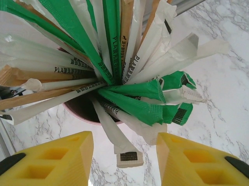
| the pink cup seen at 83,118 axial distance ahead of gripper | 45 millimeters. |
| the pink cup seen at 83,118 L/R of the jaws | Left. |
